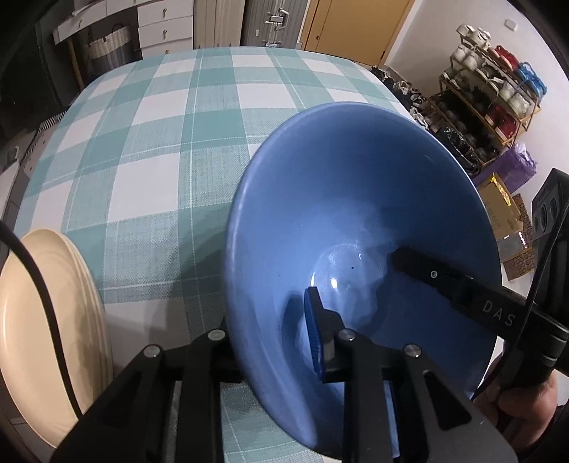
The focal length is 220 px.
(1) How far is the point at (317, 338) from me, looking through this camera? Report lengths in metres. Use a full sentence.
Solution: The z-distance from the camera to the point at (317, 338) is 0.079 metres.
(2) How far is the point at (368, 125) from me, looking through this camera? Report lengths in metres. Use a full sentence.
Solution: The z-distance from the camera to the point at (368, 125) is 0.109 metres.
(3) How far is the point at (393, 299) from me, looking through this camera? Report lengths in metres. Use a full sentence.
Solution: The z-distance from the camera to the point at (393, 299) is 0.151 metres.
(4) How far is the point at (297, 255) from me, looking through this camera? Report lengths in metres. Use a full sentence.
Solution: The z-distance from the camera to the point at (297, 255) is 0.130 metres.
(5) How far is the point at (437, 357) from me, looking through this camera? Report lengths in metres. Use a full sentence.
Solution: The z-distance from the camera to the point at (437, 357) is 0.103 metres.
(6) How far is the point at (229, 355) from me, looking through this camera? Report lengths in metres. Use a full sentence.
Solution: The z-distance from the camera to the point at (229, 355) is 0.072 metres.
